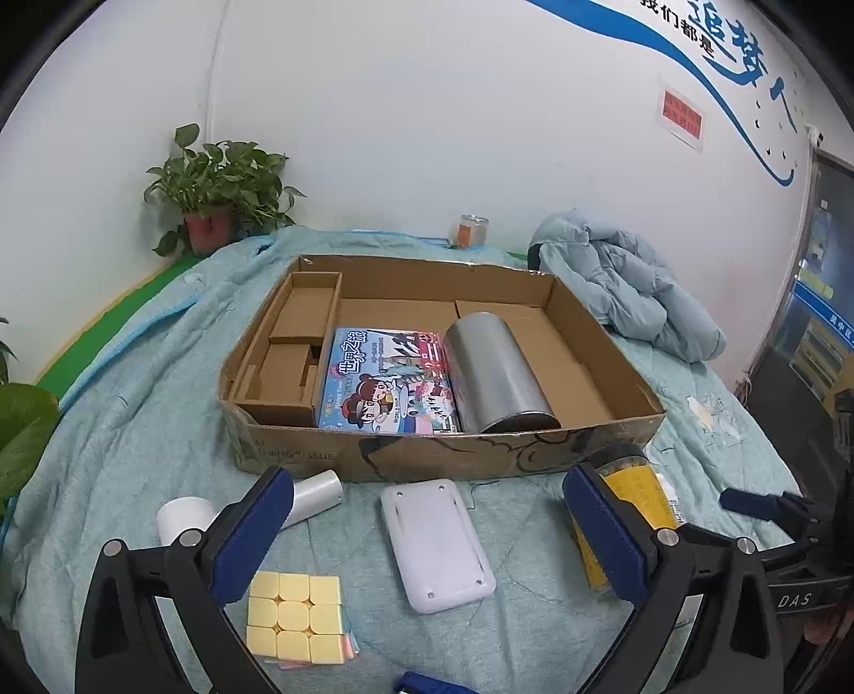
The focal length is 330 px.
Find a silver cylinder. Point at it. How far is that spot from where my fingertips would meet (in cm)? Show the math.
Where the fingertips would meet: at (426, 456), depth ~ 13.1 cm
Silver cylinder: at (499, 396), depth ~ 27.2 cm
Forward = object depth - fingertip depth = 27.2 - 13.1 = 14.1 cm
Right of the fingertips ~ 6.1 cm
Down from the fingertips ~ -1.3 cm
Total distance = sqrt(forward**2 + right**2 + down**2) = sqrt(14.1**2 + 6.1**2 + (-1.3)**2) = 15.4 cm
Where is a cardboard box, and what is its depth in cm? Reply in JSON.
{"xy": [271, 379], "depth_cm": 31.7}
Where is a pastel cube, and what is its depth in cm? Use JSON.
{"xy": [292, 584], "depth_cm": 15.3}
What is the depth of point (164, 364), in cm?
33.5
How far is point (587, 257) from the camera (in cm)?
57.6
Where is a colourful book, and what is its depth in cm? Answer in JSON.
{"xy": [387, 379], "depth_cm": 33.7}
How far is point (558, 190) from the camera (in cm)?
89.7
